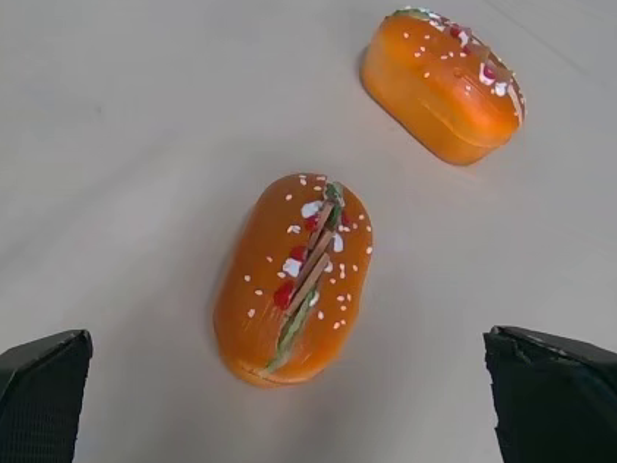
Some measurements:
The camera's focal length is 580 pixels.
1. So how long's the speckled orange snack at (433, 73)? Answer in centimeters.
around 8.2 cm
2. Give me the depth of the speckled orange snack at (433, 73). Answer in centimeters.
I'd estimate 26.4 cm.
